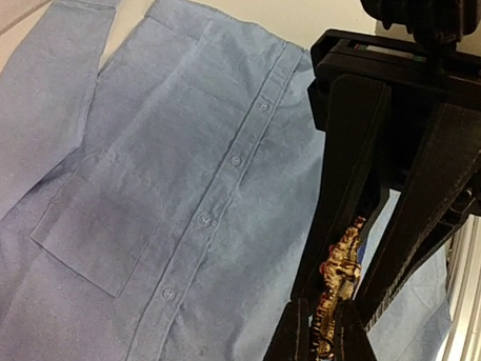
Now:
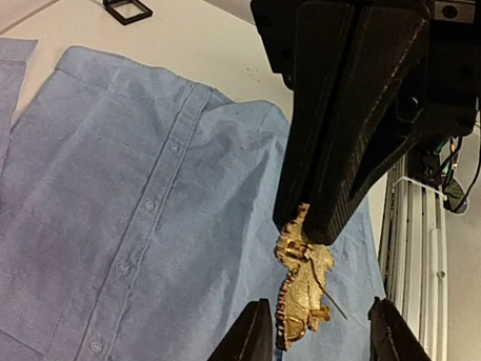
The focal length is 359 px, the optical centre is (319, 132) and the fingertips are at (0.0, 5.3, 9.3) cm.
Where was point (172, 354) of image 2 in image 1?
[244, 308]
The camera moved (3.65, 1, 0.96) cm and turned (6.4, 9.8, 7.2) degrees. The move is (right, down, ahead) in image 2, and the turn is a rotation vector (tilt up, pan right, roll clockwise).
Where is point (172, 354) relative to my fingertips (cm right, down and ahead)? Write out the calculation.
In image 1: (244, 308)
Lens distortion: too large to triangulate
Depth by eye ≈ 26.7 cm
Right of the camera ≈ -13.5 cm
Down from the camera ≈ 20.3 cm
Offset = (right, down, depth) − fingertips = (-13.5, 20.3, 26.7) − (0.0, 5.3, 9.3) = (-13.5, 15.0, 17.4) cm
Would the fingertips close on that exact spot? no
